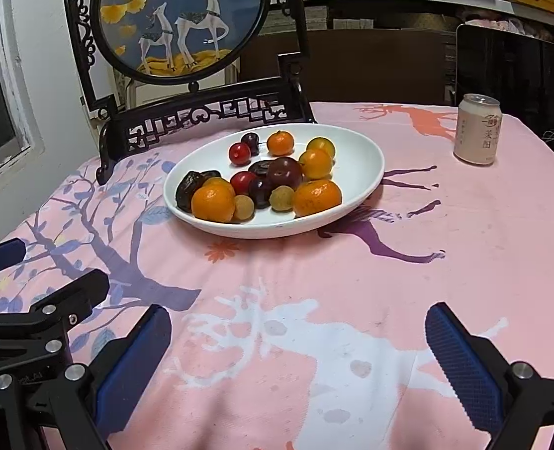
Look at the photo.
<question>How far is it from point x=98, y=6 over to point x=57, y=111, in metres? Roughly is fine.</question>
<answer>~0.98 metres</answer>
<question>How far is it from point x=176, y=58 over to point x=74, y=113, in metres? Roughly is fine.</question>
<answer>~1.07 metres</answer>
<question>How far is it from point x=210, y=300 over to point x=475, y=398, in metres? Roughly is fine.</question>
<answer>~0.21 metres</answer>
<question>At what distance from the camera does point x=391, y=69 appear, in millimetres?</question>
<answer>~969 millimetres</answer>
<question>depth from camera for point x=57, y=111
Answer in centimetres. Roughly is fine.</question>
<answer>~104 centimetres</answer>
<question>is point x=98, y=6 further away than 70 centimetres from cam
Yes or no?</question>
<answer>No</answer>
